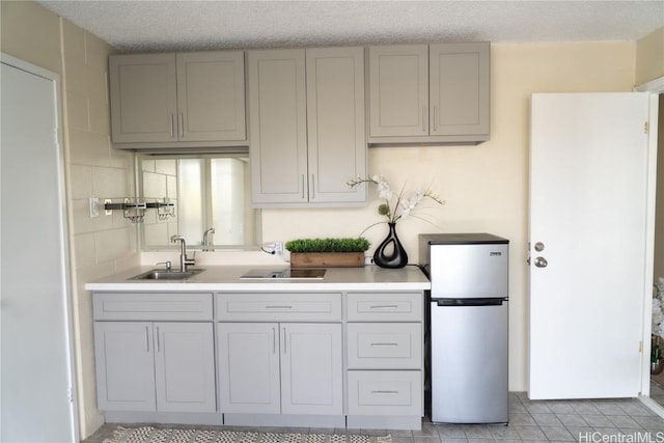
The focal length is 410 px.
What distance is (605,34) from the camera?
8.52 feet

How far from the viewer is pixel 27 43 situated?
79.7 inches

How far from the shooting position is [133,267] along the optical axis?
9.55 feet

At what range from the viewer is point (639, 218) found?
261 centimetres

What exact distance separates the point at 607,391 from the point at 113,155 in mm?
3589

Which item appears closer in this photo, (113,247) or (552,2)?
(552,2)

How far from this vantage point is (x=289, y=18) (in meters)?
2.31

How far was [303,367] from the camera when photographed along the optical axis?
2.38 m

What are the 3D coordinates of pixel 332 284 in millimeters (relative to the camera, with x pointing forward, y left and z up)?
(2320, -3, -359)

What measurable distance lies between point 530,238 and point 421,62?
1.31 m

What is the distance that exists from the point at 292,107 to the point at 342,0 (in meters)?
0.69

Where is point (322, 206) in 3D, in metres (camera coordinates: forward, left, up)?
(2.65, 0.06, 0.09)

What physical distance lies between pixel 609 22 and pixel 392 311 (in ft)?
6.95

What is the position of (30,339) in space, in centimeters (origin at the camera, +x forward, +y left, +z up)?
(203, 149, -59)

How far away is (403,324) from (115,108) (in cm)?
223

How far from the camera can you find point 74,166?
2309 millimetres

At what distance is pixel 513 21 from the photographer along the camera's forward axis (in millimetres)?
2373

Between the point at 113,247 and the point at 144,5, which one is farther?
the point at 113,247

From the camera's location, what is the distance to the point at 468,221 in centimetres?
285

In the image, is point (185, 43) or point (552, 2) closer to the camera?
point (552, 2)

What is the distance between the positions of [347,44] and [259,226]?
1371 millimetres
